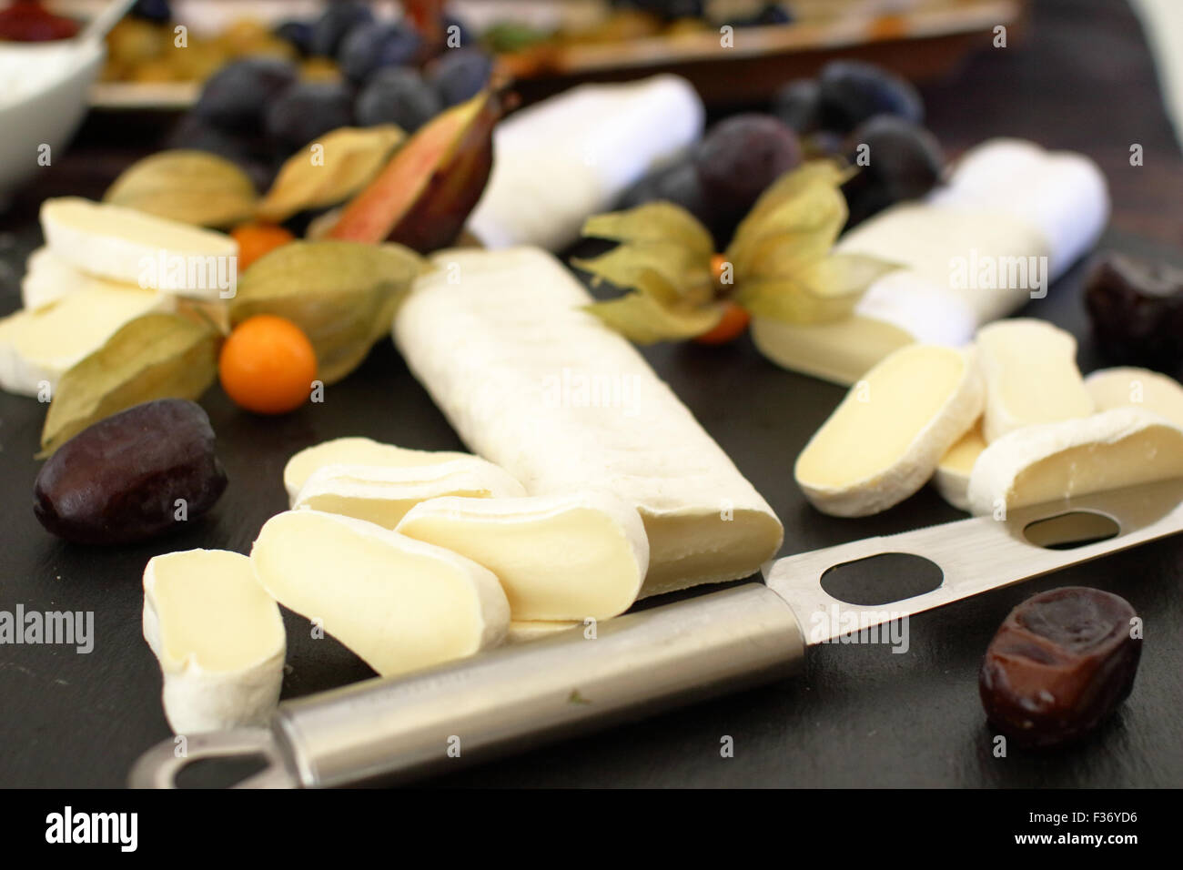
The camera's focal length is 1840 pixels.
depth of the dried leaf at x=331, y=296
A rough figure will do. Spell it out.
forty-seven centimetres

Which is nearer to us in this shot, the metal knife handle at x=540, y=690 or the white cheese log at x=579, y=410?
the metal knife handle

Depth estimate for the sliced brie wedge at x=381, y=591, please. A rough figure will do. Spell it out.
thirty-five centimetres

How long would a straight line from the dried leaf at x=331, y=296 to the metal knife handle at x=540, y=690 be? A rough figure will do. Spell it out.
sixteen centimetres

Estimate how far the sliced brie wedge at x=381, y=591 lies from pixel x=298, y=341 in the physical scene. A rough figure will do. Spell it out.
twelve centimetres

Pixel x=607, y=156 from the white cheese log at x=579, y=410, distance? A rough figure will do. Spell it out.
nineteen centimetres

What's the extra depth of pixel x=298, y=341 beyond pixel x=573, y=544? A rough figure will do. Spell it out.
ten centimetres

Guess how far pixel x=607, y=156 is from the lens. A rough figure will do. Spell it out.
fifty-eight centimetres

